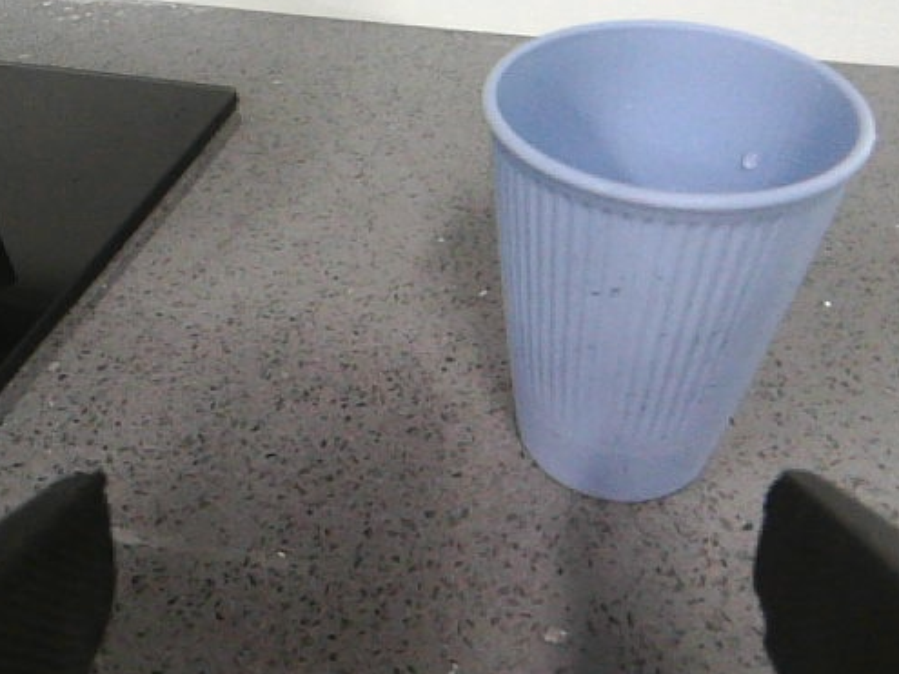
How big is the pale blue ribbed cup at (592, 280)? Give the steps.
Real size ≈ 11.5 cm
Edges: (517, 424), (724, 30)
Apparent size = sqrt((724 - 517)^2 + (424 - 30)^2) = 445 px
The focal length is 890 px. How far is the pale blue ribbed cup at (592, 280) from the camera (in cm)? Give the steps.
Depth = focal length * real size / apparent size = 890 * 11.5 / 445 = 23.0 cm
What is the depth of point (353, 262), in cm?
32.6
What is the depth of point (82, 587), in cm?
9.1
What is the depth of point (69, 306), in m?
0.303
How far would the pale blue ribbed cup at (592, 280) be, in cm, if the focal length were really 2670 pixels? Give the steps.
Depth = focal length * real size / apparent size = 2670 * 11.5 / 445 = 69.0 cm
